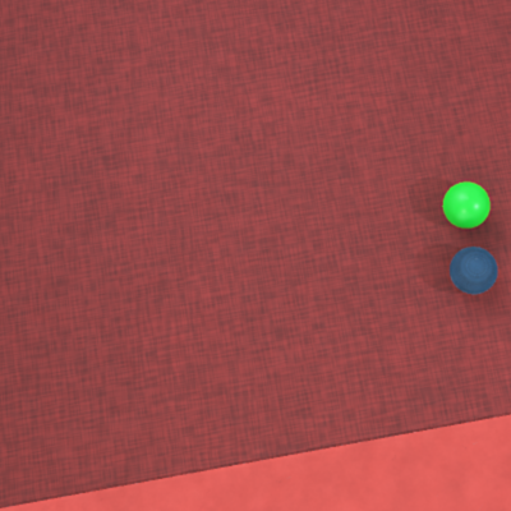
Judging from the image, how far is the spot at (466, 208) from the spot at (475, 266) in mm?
~54 mm
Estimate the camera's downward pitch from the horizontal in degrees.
~76°
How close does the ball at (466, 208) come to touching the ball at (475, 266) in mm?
~19 mm
